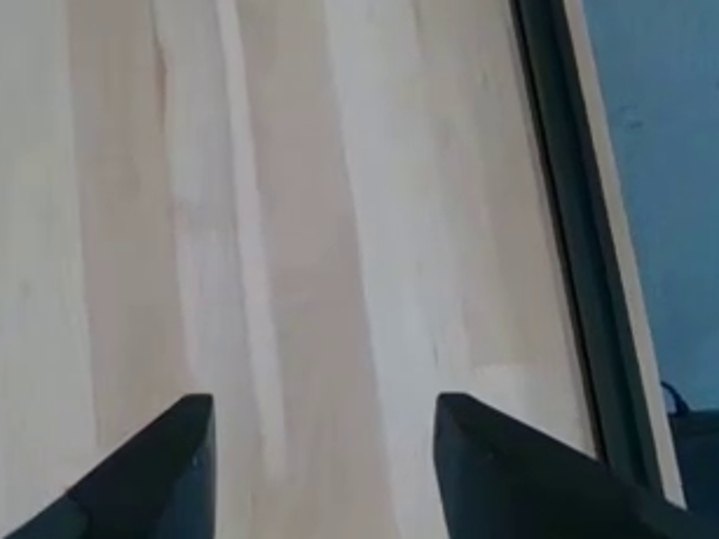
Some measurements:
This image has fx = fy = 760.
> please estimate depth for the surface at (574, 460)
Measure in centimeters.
8.6 cm
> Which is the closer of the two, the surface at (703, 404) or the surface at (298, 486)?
the surface at (298, 486)
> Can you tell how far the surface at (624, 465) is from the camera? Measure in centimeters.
37.8 cm
